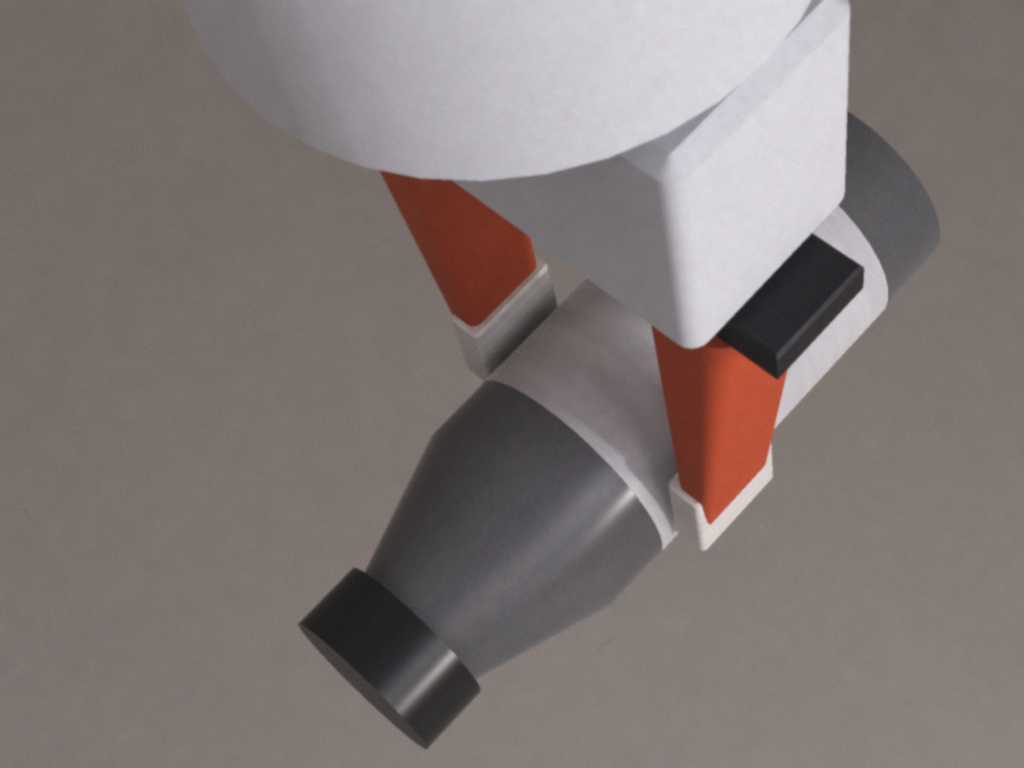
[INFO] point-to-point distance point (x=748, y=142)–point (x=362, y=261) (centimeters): 75.4
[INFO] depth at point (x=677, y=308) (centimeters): 21.1
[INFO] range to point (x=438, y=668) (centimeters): 29.1
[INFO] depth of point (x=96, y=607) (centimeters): 75.8
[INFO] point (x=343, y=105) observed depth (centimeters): 17.8
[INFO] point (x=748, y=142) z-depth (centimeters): 19.4
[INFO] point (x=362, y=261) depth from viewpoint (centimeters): 93.9
